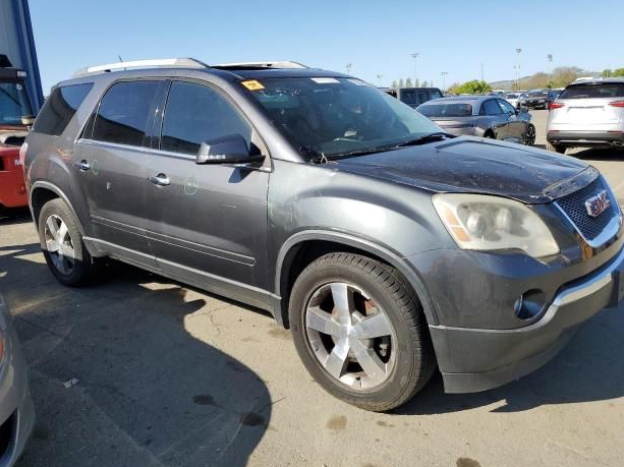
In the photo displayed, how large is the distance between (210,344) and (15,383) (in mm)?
1504

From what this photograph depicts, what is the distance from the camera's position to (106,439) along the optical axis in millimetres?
2699

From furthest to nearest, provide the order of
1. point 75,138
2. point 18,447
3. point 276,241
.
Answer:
point 75,138 > point 276,241 > point 18,447

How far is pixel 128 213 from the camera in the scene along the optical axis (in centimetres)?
390

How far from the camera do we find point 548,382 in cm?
301

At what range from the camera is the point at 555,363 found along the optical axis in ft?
10.5

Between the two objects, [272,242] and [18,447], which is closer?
[18,447]

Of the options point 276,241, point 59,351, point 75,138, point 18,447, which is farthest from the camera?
point 75,138

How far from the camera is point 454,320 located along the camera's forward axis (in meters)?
2.39

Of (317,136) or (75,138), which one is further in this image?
(75,138)

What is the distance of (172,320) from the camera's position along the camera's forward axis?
404cm

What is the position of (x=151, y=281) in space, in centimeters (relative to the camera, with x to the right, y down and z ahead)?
(-144, 43, 491)

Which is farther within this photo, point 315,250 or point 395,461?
point 315,250

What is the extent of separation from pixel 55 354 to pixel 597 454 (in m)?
3.19

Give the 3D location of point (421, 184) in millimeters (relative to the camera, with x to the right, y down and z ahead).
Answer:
(511, -227, 2533)

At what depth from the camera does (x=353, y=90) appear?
3.93 meters

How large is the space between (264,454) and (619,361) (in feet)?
6.99

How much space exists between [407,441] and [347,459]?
31 centimetres

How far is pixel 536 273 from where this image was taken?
7.59 ft

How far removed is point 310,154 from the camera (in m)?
2.99

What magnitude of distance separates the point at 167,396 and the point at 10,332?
950 millimetres

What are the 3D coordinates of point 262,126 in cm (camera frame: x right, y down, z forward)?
(-28, -61, 310)

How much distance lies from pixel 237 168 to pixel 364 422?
1547 millimetres
